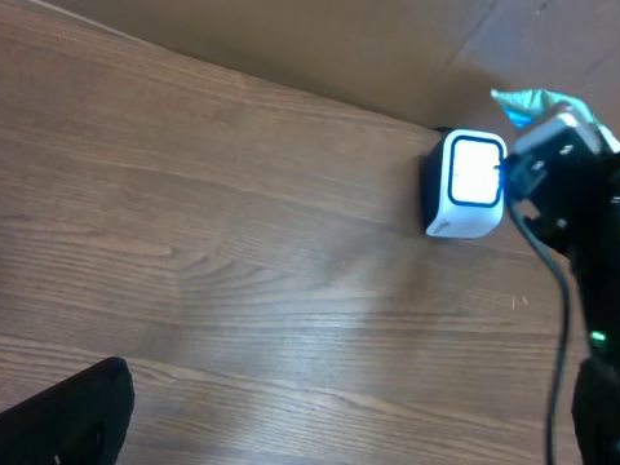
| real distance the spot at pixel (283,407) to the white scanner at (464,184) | 34 centimeters |
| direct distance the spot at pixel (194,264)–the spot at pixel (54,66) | 30 centimeters |
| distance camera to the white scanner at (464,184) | 50 centimeters |
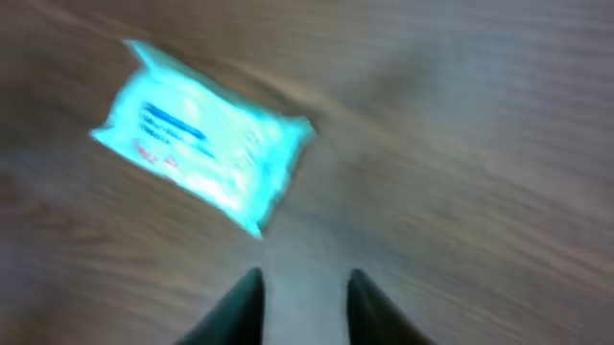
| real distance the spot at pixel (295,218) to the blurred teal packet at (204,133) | 8 centimeters |
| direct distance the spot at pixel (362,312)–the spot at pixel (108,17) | 25 centimeters |
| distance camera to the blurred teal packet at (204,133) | 19 centimeters |
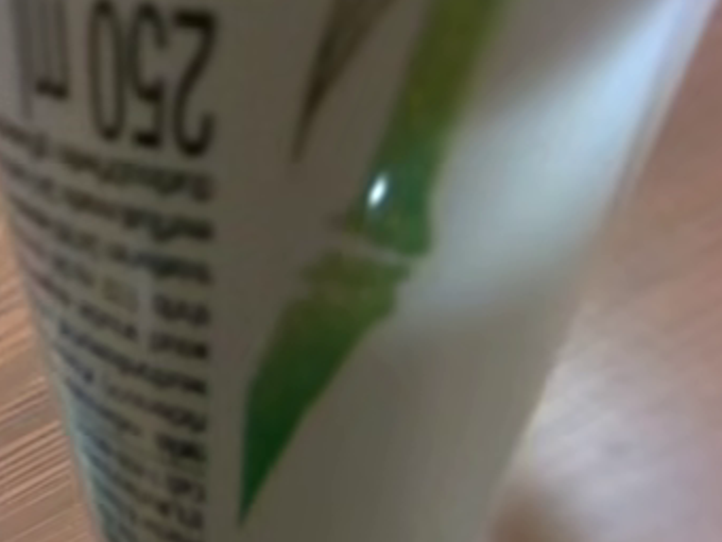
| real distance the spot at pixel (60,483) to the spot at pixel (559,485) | 25 centimeters |
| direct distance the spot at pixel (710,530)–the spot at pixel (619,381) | 9 centimeters |
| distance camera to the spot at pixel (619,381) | 33 centimeters |
